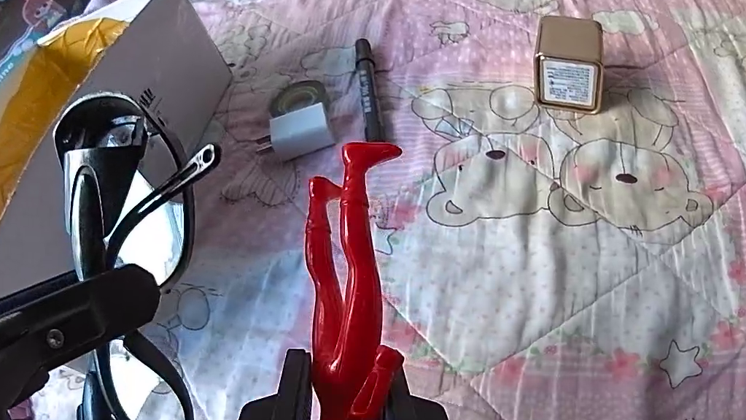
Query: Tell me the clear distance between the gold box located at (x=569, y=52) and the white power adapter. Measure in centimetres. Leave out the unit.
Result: 14.4
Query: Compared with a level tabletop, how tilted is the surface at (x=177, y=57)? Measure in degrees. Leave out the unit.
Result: 89
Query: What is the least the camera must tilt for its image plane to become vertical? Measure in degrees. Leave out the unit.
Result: 52
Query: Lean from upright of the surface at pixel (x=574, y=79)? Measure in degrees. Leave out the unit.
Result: 0
